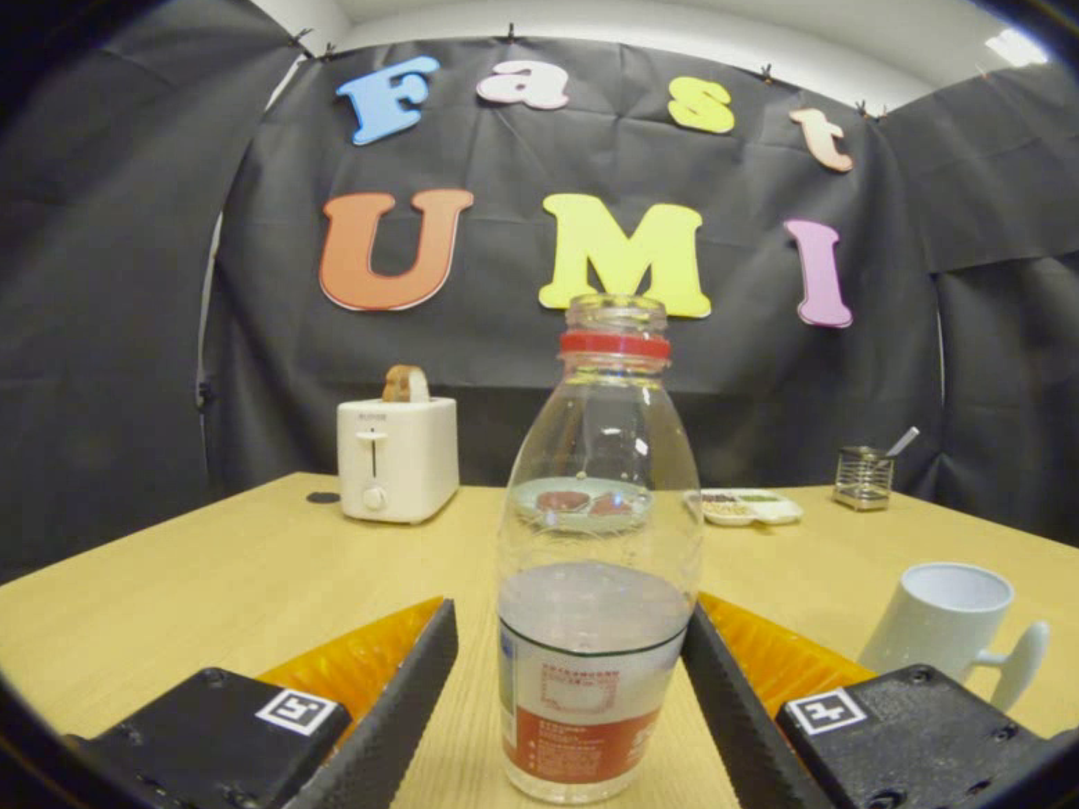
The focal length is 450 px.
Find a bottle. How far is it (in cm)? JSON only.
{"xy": [600, 522], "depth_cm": 11.1}
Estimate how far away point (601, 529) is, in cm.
11.1
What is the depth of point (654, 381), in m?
0.13
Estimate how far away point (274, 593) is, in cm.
29.4
